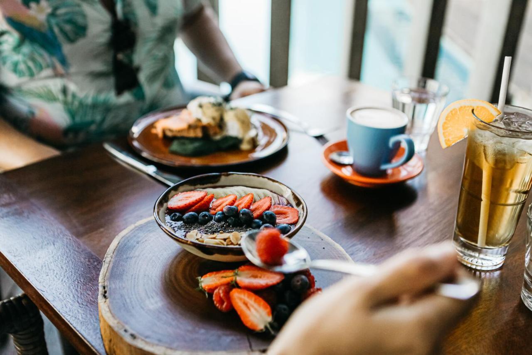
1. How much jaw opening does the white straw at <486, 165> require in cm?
Roughly 0.8 centimetres.
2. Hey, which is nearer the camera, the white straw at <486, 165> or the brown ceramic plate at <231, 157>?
The white straw.
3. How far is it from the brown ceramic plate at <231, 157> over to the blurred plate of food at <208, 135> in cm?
Roughly 6.0 centimetres.
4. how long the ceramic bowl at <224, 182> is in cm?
Roughly 15.9 centimetres.
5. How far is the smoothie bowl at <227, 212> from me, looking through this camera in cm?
Roughly 75.1 centimetres.
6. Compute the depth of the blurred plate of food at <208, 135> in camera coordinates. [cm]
Roughly 103.9 centimetres.
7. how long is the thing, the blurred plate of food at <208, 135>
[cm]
Roughly 23.4 centimetres.
